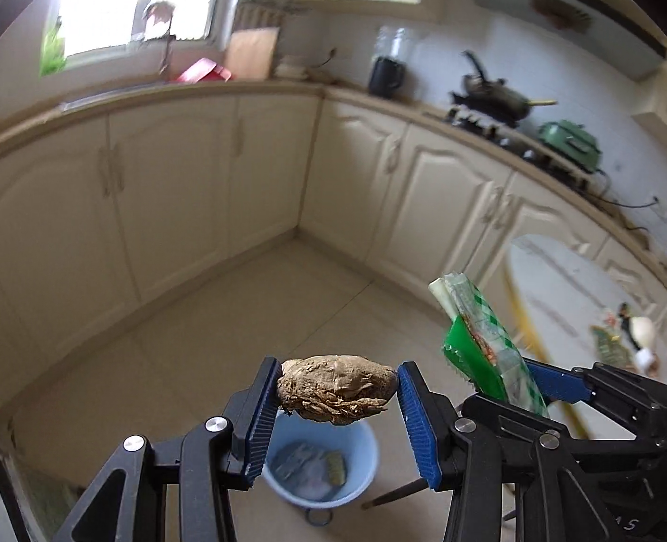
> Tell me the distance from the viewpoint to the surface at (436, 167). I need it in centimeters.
105.0 cm
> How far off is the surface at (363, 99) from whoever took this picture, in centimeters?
109.1 cm
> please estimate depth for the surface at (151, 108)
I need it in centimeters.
62.1 cm
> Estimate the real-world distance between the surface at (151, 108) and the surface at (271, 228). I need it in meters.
0.849 m
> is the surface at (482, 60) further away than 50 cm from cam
yes
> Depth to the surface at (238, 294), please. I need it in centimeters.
121.5 cm
